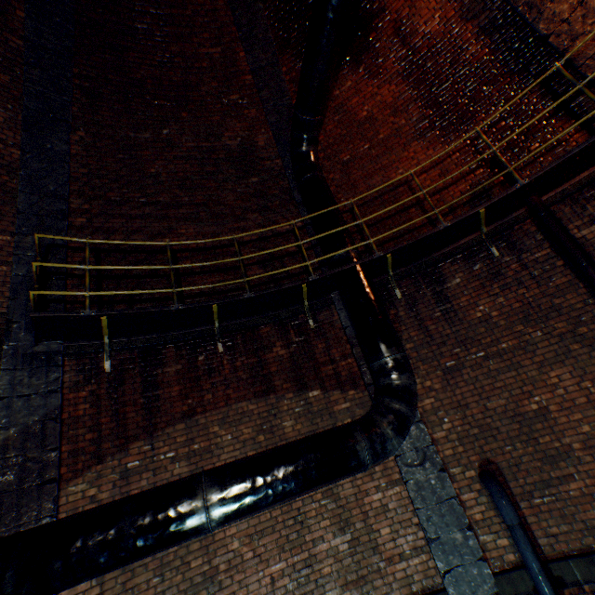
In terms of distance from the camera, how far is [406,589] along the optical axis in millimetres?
4367

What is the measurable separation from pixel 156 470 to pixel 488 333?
594cm

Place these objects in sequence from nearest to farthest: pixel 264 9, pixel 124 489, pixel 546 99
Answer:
pixel 124 489 < pixel 546 99 < pixel 264 9

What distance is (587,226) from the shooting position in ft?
15.8

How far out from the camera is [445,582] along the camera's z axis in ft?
13.8

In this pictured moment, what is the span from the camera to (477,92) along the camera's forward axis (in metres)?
5.84

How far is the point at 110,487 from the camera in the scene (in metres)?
4.25

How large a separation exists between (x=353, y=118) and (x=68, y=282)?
22.1 ft

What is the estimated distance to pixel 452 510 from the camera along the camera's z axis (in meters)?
4.50

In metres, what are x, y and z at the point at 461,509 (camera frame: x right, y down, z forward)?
(2.47, 3.20, 4.48)

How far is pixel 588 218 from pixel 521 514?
4.74 meters

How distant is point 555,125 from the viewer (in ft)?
17.0

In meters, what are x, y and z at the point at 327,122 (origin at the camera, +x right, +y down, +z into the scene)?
(0.70, -4.05, 6.88)

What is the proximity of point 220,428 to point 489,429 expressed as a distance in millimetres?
4469

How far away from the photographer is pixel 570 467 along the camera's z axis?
173 inches

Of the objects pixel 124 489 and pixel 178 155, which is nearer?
pixel 124 489

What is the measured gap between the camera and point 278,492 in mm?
3479

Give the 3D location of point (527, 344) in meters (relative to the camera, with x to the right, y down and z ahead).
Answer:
(3.85, 0.79, 4.98)

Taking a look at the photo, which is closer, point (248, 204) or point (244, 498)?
point (244, 498)

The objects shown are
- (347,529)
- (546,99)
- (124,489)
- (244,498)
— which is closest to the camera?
(244,498)

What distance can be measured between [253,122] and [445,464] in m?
7.89

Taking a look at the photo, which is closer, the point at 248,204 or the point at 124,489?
the point at 124,489

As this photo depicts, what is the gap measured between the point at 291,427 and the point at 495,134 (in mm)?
6719
